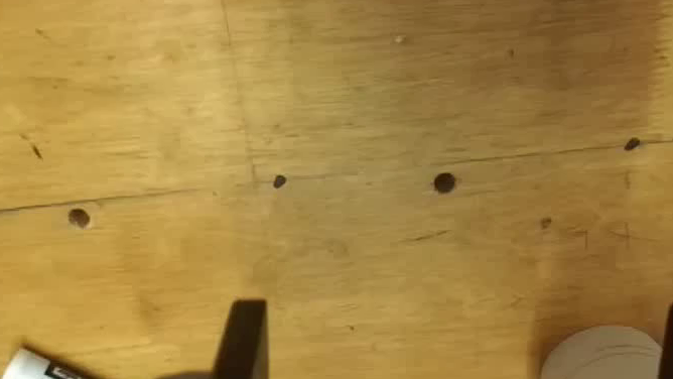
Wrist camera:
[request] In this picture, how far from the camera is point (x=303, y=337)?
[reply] 0.349m
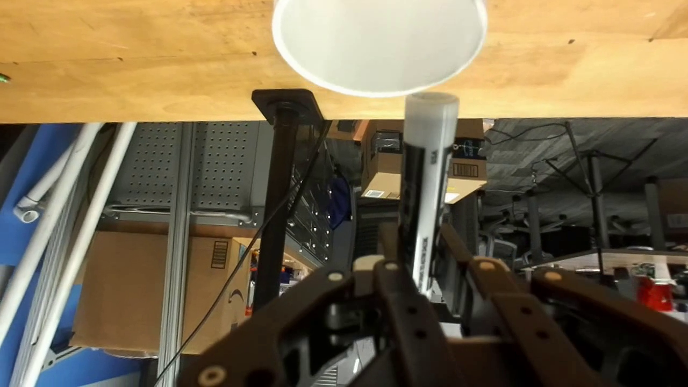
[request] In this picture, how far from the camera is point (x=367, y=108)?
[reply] 0.506m
